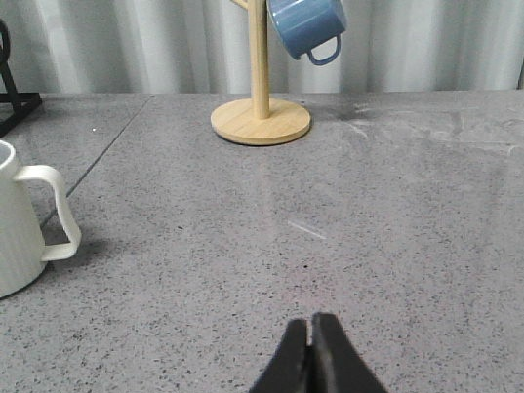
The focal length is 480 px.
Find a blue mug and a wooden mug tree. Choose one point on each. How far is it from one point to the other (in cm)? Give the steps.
Blue mug: at (306, 23), depth ≈ 52.0 cm
Wooden mug tree: at (261, 121), depth ≈ 59.9 cm
Offset across the image ≈ 10.5 cm
Depth offset = 59.9 - 52.0 = 7.9 cm
Distance = √(offset across the image² + depth offset²) = √(10.5² + 7.9²) = 13.1 cm
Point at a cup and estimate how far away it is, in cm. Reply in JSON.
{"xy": [24, 253], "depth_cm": 35.2}
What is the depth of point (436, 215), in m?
0.44
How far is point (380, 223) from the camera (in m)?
0.43
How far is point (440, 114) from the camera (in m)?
0.65
